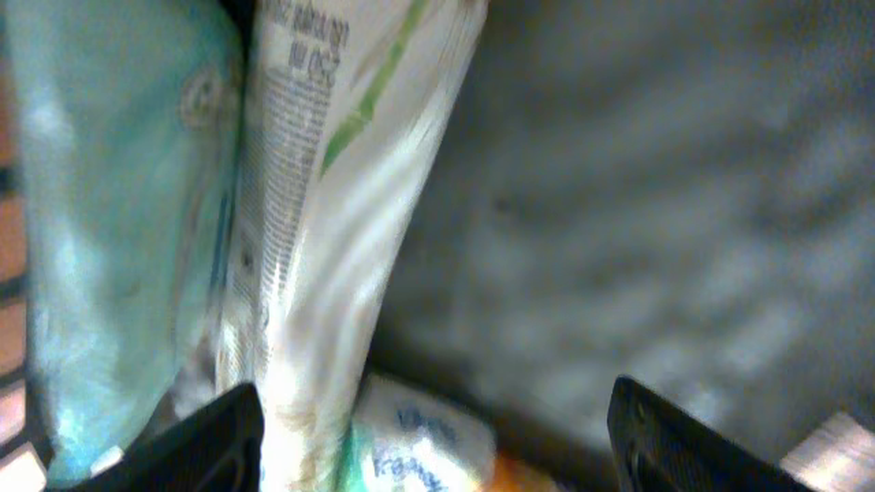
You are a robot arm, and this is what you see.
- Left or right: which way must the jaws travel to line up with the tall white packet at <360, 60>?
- For the tall white packet at <360, 60>, it's left.
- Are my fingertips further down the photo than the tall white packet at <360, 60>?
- Yes.
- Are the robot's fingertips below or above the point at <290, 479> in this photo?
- In the photo, the robot's fingertips are above the point at <290, 479>.
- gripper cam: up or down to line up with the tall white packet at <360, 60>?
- Up, in the camera frame.
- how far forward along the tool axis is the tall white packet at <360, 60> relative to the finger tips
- Roughly 0.039 m ahead of the tips.
